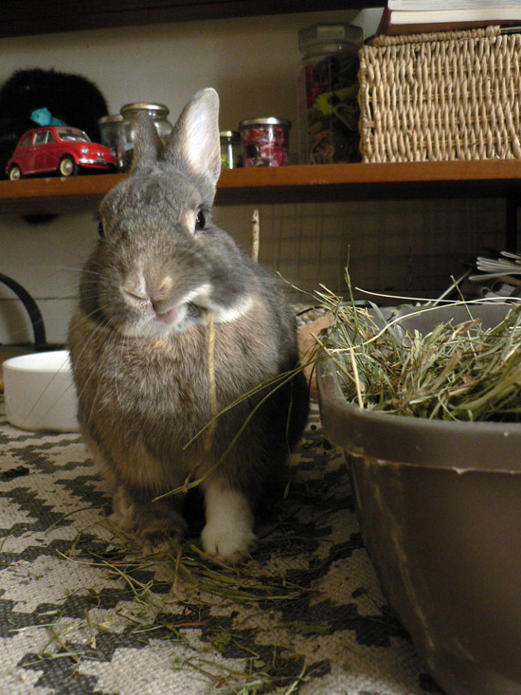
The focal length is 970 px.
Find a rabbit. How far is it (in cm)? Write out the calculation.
Location: (170, 350)
Endpoints: (144, 115), (212, 555)
Span in the image = √((212 - 144)² + (555 - 115)²) = 445 px
Physical span ≈ 34.0 cm
Depth = focal length · physical span / span in the image = 970 · 34.0 / 445 = 74.1 cm
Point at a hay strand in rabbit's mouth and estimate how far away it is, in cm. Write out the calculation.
Location: (211, 403)
Endpoints: (185, 492), (207, 310)
Span in the image = √((207 - 185)² + (492 - 310)²) = 183 px
Physical span ≈ 13.8 cm
Depth = focal length · physical span / span in the image = 970 · 13.8 / 183 = 73.1 cm
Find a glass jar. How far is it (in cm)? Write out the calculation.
Location: (329, 93)
Endpoints: (327, 163), (331, 24)
Span in the image = √((331 - 327)² + (163 - 24)²) = 139 px
Physical span ≈ 18.5 cm
Depth = focal length · physical span / span in the image = 970 · 18.5 / 139 = 129.1 cm
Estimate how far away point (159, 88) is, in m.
1.607
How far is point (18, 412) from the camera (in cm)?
114.8
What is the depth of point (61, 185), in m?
1.312
